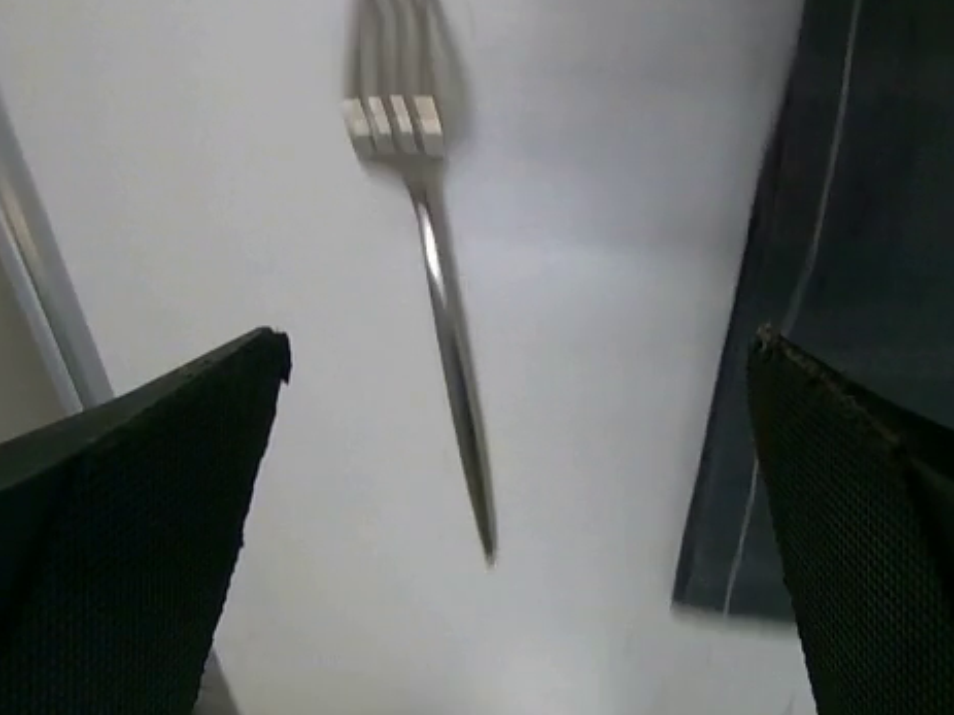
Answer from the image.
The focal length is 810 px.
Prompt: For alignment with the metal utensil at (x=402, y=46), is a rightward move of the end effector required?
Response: No

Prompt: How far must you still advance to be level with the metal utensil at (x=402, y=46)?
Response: Still 10.0 centimetres.

